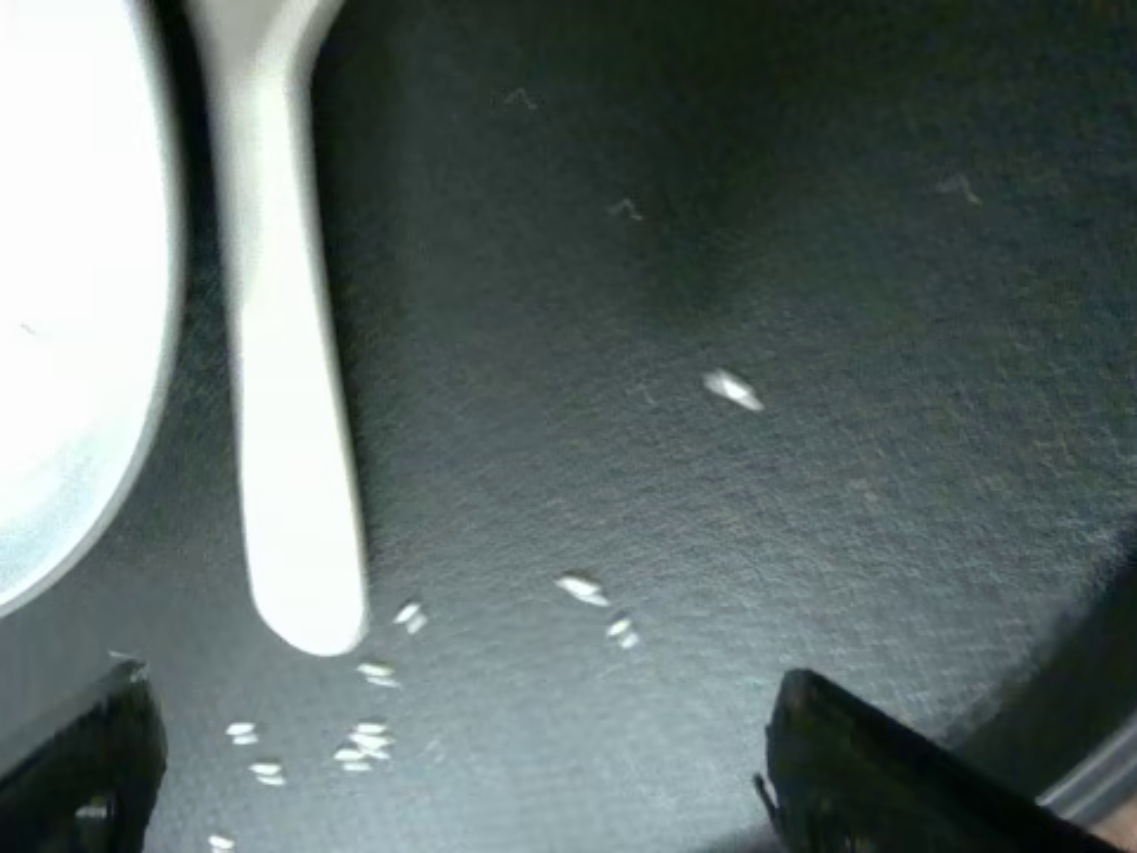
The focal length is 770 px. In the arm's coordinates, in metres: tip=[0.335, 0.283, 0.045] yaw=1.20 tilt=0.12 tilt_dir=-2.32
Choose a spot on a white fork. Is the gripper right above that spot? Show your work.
White fork: at (259, 34)
Spot straight below the gripper: (498, 502)
Offset right in the image ~ -0.036 m
Offset up in the image ~ 0.078 m
Image right, in the arm's axes = (cos(yaw), sin(yaw)) = (cos(1.20), sin(1.20)) = (0.362, 0.932)
Image up, in the arm's axes = (-sin(yaw), cos(yaw)) = (-0.932, 0.362)
Move = offset right * image right + offset up * image up = -0.036 * (0.362, 0.932) + 0.078 * (-0.932, 0.362) = (-0.086, -0.005) m
Goal = tip + move = (0.335, 0.283) + (-0.086, -0.005) = (0.249, 0.278) m
Length of the move = sqrt((-0.086)**2 + (-0.005)**2) = 0.086 m
Lined up (within 0.02 m)? 0.086 >= 0.02, so no
